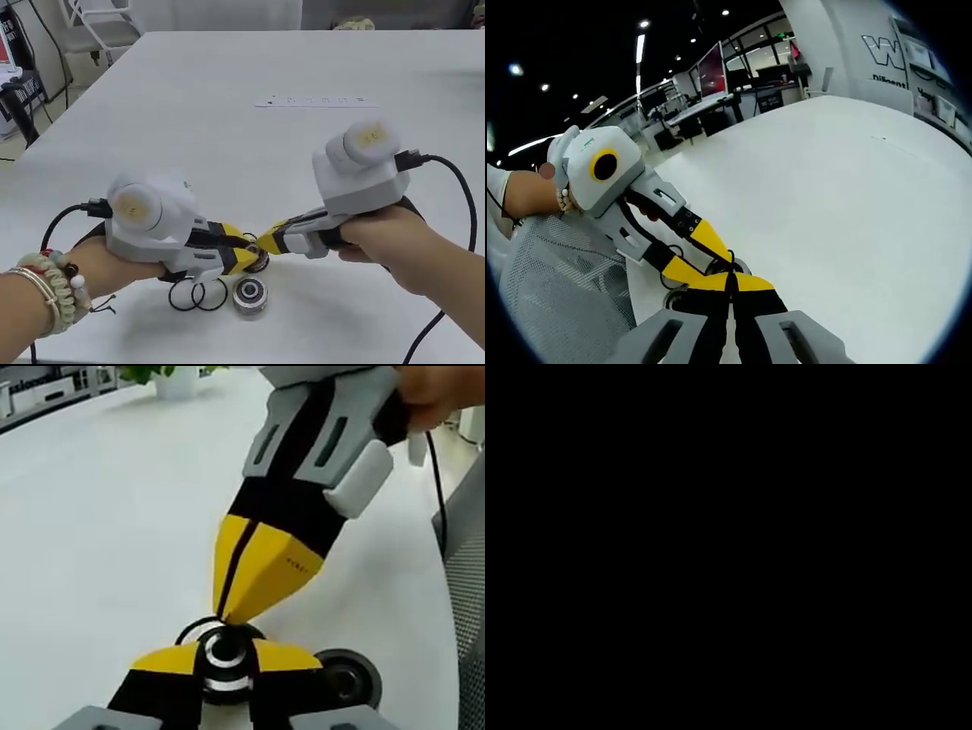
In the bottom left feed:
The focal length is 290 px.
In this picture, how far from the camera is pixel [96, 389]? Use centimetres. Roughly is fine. The range from the camera to pixel [96, 389] is 200 cm.
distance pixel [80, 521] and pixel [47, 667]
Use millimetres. The distance of pixel [80, 521] from pixel [47, 667] is about 161 mm.
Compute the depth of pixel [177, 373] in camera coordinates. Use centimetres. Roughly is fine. Relative to the camera, pixel [177, 373] sits at a depth of 69 cm.
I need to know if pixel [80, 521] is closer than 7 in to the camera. no
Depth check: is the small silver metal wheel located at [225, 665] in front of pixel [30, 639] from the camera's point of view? yes
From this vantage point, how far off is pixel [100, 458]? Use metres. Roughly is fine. Seen from the camera, pixel [100, 458] lies at a depth of 0.39 m.
